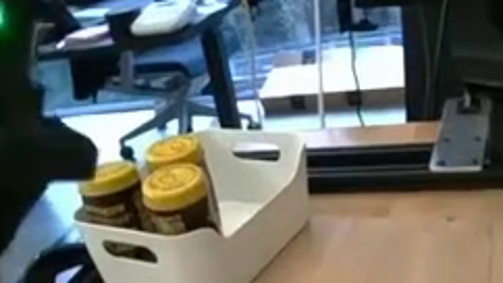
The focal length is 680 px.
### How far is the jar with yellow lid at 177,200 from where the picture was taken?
About 50.0 cm from the camera.

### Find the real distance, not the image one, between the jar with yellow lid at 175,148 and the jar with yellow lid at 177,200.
Straight line: 7.2 cm.

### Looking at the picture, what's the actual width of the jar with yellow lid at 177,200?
It's about 4.6 cm across.

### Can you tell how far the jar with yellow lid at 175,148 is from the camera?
About 55.4 cm from the camera.

